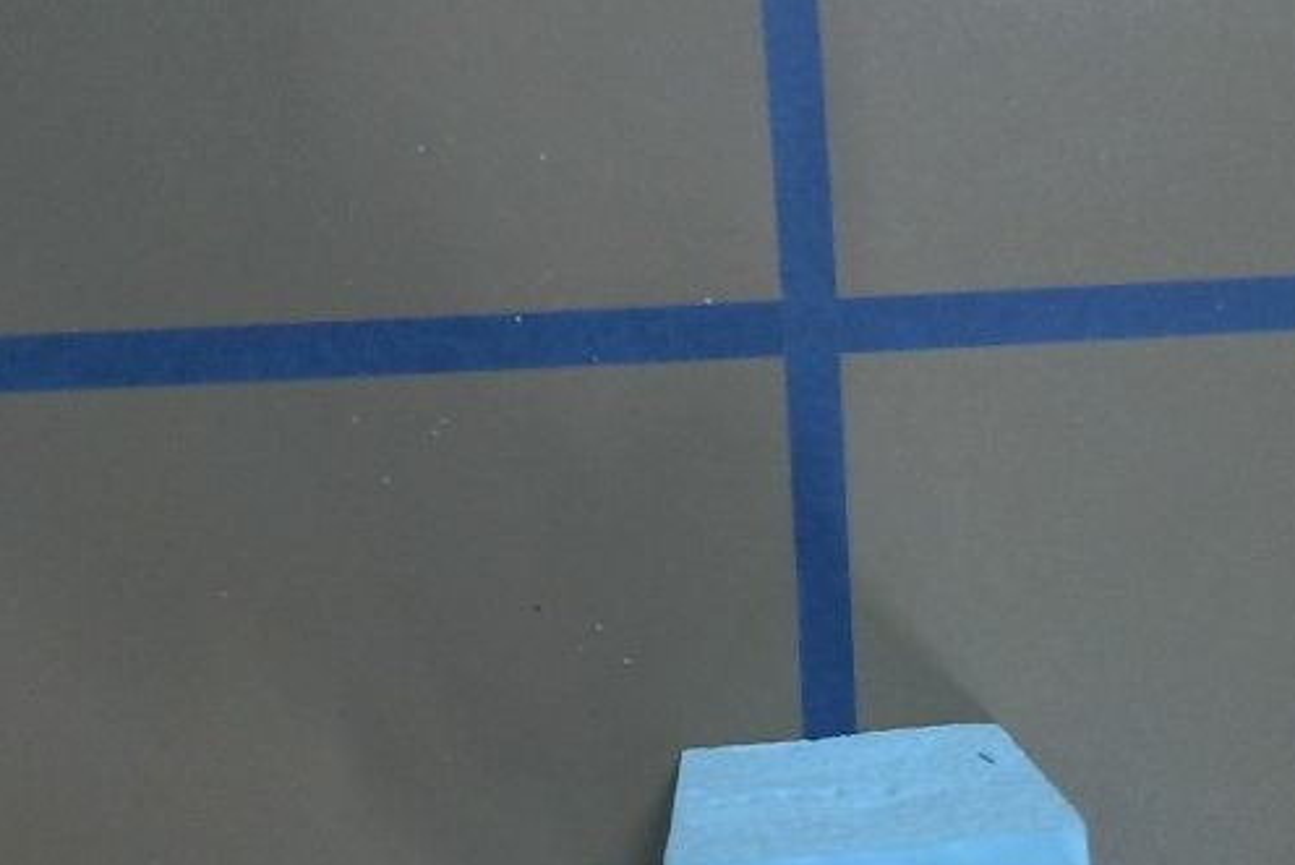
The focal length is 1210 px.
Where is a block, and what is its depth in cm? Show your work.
Location: (943, 800)
Edge pixels: (675, 801), (1066, 803)
Size in pixels = sqrt((1066 - 675)^2 + (803 - 801)^2) = 391 px
Physical size ≈ 6.0 cm
Distance from the camera = focal length * physical size / size in pixels = 1210 * 6.0 / 391 = 18.6 cm
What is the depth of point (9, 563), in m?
0.21
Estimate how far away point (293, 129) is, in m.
0.21
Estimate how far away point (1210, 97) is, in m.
0.22
